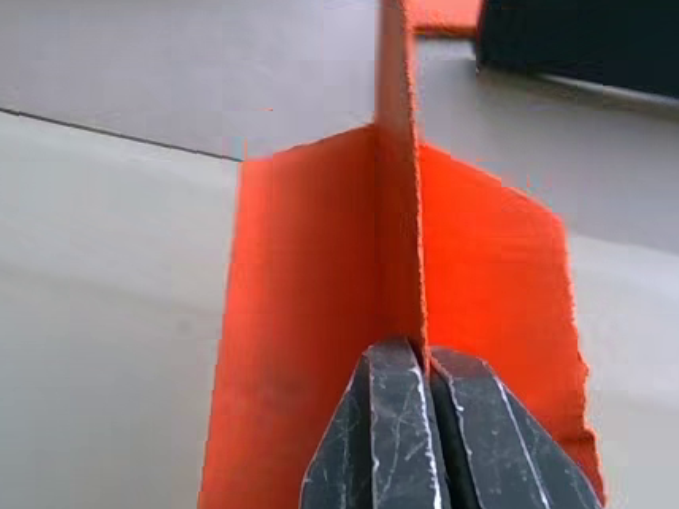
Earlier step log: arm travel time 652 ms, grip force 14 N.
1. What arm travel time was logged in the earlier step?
The logged arm travel time was 652 ms.
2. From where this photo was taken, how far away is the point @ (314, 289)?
120 millimetres
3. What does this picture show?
Your dark, scratched gripper jaws are at the upright middle part of a bright orange-red sheet-like piece, with pale surfaces and a dark object in the background.
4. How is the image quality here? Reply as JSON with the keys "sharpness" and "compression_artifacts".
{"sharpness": "somewhat soft", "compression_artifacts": true}
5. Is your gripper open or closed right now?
Closed or nearly closed
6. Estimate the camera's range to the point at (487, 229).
127 millimetres
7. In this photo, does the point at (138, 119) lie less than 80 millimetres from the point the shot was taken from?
No
